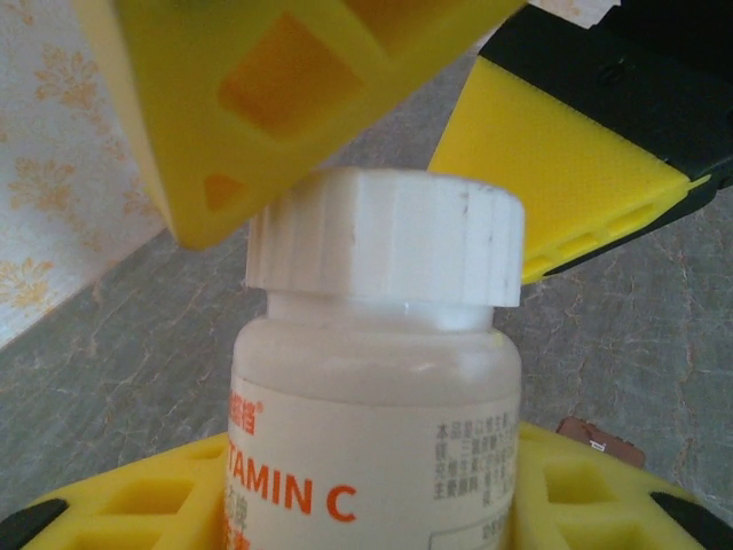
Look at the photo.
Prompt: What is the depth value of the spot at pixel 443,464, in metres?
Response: approximately 0.053 metres

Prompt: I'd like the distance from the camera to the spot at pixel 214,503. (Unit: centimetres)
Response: approximately 6.3 centimetres

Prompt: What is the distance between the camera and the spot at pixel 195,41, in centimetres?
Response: approximately 3.2 centimetres

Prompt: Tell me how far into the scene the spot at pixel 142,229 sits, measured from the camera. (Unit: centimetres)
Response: approximately 47.7 centimetres

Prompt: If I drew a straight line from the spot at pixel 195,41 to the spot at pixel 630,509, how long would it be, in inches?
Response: approximately 2.7 inches

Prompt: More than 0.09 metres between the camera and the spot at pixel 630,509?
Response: no

